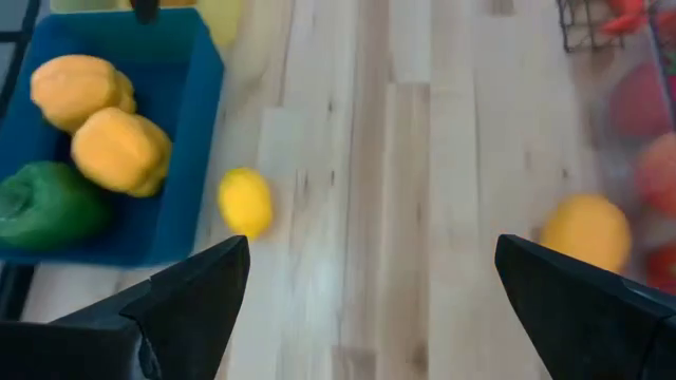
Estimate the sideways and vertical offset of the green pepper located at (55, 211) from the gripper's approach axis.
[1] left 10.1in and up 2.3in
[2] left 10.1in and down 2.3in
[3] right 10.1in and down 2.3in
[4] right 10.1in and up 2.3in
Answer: 2
